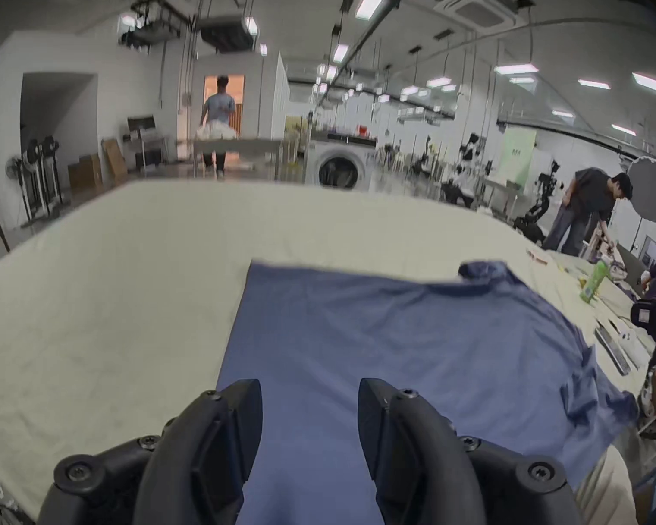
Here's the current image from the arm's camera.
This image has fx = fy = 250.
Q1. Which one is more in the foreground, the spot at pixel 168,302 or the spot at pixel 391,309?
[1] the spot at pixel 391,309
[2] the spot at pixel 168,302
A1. 2

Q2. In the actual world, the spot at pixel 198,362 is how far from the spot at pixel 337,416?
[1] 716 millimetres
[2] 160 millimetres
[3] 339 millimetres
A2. 2

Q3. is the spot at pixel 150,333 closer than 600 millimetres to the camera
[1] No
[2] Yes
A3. 2

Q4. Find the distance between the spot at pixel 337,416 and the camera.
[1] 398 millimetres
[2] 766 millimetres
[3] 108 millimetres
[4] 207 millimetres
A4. 4

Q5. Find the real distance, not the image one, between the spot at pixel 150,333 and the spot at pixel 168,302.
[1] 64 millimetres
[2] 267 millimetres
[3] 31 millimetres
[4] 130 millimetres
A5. 1

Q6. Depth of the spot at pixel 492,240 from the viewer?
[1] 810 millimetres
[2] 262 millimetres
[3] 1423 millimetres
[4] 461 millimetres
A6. 1

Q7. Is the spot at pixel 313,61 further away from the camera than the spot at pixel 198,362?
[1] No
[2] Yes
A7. 2

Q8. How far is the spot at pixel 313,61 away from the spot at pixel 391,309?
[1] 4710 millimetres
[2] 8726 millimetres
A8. 2

